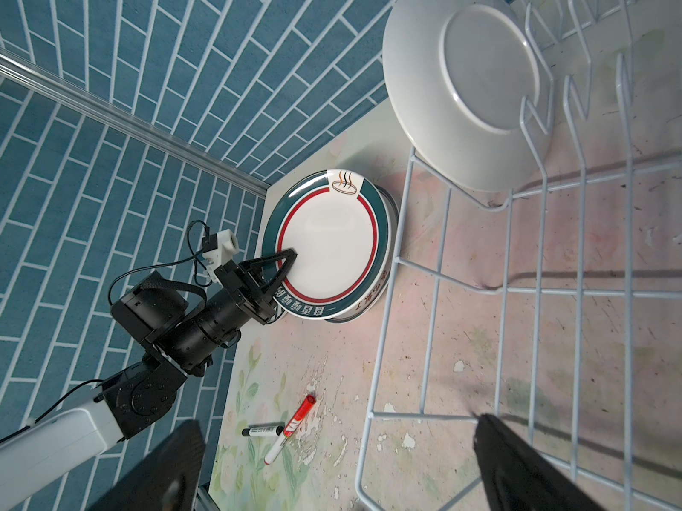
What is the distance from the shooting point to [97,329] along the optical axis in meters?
0.577

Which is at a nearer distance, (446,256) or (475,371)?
(475,371)

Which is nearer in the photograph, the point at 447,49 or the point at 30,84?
the point at 447,49

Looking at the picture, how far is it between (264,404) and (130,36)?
64.9cm

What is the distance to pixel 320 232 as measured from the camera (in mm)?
440

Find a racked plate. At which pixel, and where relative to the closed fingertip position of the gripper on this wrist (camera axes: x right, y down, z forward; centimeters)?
(472, 88), offset (10.5, -17.6, 14.1)

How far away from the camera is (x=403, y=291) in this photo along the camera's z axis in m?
0.361

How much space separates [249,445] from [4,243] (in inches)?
22.50

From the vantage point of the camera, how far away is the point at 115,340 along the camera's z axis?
591mm

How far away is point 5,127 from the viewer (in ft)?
1.794

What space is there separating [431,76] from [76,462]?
0.457 meters

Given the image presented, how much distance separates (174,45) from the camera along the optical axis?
499mm

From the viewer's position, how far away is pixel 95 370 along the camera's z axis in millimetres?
563

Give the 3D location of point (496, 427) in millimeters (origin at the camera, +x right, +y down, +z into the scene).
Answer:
(46, 48, 84)

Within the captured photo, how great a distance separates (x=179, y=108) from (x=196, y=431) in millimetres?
717

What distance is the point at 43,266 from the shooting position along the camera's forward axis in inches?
21.39

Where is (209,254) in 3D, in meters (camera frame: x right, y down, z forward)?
(-0.191, 0.000, 0.415)

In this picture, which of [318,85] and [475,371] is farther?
[318,85]
